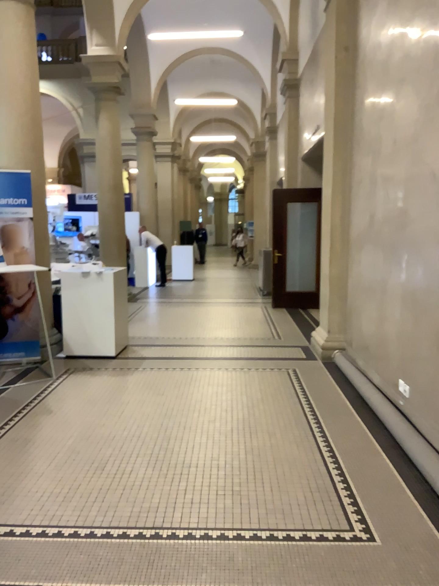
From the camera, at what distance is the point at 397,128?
3764 millimetres

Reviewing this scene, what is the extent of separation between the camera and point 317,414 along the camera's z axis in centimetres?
384

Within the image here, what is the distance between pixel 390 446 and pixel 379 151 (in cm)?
246

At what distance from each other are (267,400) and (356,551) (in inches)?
76.4

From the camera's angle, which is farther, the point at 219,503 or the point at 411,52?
the point at 411,52

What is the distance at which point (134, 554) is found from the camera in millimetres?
2211

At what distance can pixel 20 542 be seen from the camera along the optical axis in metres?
2.28

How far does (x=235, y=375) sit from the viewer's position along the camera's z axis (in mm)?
4852

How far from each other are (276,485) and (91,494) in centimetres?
104

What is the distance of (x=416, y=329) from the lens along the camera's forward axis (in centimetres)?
342

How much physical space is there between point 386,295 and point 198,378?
1909 millimetres

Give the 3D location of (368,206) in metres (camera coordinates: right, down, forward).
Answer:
(1.41, -0.76, 4.62)

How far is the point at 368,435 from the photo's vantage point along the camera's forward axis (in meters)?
3.47

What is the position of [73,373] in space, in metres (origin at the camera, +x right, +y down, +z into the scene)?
(-1.47, 0.87, 4.95)

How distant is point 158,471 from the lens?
9.66ft

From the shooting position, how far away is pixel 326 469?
297 centimetres

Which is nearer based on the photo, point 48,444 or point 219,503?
point 219,503

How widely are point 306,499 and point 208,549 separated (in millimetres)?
671

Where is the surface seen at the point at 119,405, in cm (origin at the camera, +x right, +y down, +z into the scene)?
(-82, 97, 402)

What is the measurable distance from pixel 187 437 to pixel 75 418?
3.09 feet
